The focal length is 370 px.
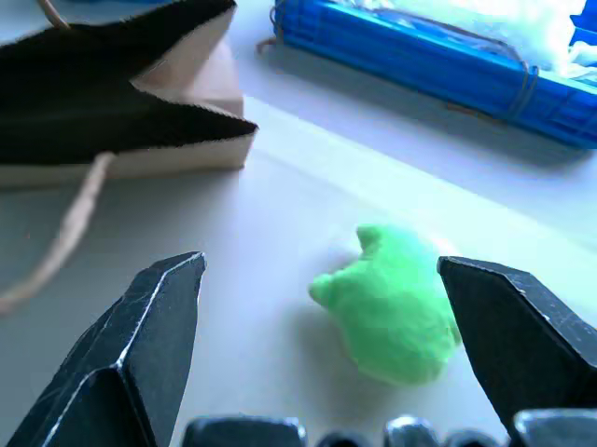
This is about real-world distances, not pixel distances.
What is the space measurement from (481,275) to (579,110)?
30.1 centimetres

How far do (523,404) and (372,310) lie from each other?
3.92 inches

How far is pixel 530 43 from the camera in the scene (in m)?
0.308

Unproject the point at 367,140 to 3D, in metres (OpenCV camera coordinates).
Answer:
(0.060, -0.067, 0.297)

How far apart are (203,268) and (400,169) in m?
0.213

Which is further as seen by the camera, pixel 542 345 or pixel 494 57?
pixel 494 57

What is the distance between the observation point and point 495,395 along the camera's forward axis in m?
0.078

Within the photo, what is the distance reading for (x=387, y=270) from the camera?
0.577ft

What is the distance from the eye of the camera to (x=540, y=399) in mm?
65

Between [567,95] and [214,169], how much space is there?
28.5 cm

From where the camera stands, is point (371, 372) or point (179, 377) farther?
point (371, 372)

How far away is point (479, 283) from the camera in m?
0.084

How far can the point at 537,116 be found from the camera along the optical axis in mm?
311

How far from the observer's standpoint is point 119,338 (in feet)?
0.199

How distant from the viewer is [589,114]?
292mm

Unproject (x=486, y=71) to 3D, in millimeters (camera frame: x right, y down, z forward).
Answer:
(163, -129, 307)

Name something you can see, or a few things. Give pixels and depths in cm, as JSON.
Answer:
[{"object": "green toy", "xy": [397, 302], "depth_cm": 16.6}]

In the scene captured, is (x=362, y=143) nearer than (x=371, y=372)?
No
